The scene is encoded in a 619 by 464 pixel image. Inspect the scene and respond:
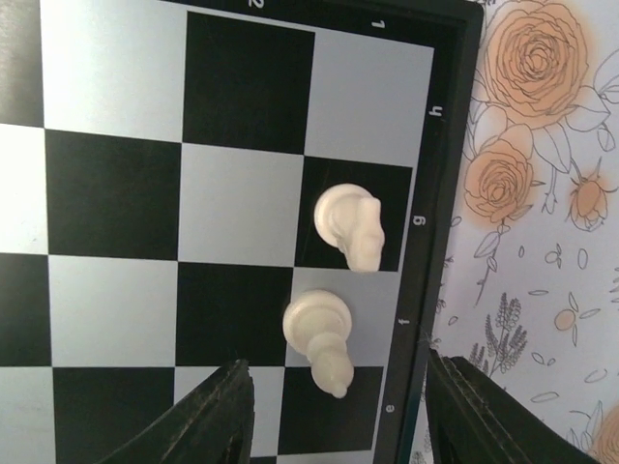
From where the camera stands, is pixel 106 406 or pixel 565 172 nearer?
pixel 106 406

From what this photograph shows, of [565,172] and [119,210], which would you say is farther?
[565,172]

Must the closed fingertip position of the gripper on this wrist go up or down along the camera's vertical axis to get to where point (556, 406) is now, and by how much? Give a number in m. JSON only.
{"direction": "down", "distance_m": 0.039}

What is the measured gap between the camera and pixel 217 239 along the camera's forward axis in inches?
4.55

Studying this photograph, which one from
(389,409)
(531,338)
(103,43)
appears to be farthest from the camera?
(531,338)

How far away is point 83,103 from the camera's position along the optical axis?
104 millimetres

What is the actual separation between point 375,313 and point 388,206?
0.033 metres

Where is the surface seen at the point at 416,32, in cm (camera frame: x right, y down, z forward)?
(2.9, -5.4, 11.0)

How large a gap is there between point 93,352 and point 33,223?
38mm

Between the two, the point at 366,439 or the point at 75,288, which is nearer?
the point at 75,288

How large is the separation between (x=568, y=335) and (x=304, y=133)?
0.439 feet

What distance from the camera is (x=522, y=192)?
142 millimetres

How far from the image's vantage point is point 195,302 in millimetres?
118

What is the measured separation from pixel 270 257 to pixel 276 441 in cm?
6.1

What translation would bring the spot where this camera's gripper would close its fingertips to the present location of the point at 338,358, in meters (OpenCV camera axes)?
(-0.002, -0.005, 0.002)

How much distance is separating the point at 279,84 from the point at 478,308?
106mm

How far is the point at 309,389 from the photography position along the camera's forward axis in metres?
0.129

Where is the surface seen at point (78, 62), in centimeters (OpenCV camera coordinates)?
(-5.4, -4.0, 10.2)

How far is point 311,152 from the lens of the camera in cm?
11.4

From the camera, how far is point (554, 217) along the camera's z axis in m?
0.146

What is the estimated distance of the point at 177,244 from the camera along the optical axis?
0.375 ft

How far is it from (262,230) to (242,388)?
4.4cm

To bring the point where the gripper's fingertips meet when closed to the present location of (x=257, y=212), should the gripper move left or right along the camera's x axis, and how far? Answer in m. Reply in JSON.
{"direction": "left", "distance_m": 0.023}

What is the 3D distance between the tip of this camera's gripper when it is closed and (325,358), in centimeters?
0.8

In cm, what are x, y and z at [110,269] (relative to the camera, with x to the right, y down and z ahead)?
(-5.2, 1.0, 11.4)

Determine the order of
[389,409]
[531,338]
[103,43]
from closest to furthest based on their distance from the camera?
1. [103,43]
2. [389,409]
3. [531,338]

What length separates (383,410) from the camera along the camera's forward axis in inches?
5.30
